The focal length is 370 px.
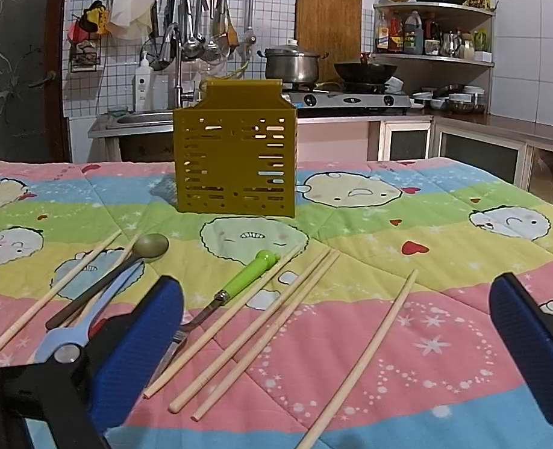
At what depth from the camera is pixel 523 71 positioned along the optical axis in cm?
160.1

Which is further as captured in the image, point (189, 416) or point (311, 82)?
point (311, 82)

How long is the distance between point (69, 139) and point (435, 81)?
221.3 cm

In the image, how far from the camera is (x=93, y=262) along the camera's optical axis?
1.098 feet

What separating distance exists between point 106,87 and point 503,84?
216.3cm

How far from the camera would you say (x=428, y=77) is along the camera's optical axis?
215.5 cm

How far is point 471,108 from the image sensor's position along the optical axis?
5.893 feet

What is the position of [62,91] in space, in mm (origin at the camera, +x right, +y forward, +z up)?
(-1054, 1485, 578)

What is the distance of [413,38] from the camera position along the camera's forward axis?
1876mm

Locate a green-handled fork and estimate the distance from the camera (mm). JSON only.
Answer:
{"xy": [237, 284], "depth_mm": 305}

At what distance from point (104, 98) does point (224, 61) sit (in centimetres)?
62.6

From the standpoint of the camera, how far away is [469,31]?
1808 millimetres

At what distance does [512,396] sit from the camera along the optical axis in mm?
164

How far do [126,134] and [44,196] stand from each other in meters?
0.727

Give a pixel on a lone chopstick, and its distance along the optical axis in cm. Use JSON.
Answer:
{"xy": [353, 375], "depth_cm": 20.8}

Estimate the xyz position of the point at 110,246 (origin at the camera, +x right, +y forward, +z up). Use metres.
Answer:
(-0.178, 0.370, -0.028)

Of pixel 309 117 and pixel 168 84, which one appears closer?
pixel 309 117

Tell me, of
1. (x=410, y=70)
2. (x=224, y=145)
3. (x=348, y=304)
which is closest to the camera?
(x=348, y=304)

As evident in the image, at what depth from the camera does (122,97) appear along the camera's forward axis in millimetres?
1611
